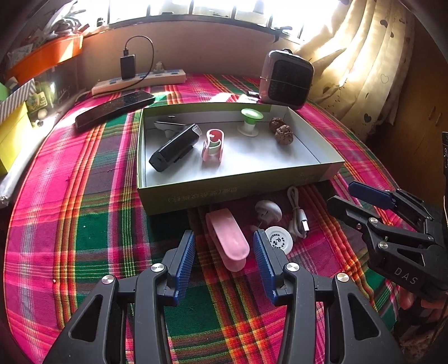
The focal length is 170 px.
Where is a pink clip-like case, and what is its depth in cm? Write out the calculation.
Pixel: (228, 241)
Endpoints: (214, 210), (243, 268)
Size in the image = sqrt((243 - 214)**2 + (268 - 210)**2) = 65 px
Physical size ~ 4.8 cm
Depth = focal length * physical size / size in the image = 170 * 4.8 / 65 = 12.6 cm
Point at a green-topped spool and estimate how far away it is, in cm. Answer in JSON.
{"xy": [251, 121], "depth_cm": 22.9}
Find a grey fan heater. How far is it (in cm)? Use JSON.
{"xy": [286, 78], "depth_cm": 29.4}
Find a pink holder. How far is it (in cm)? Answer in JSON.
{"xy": [213, 145], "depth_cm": 19.6}
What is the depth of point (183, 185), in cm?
12.3
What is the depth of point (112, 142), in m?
0.20
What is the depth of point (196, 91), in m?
0.34
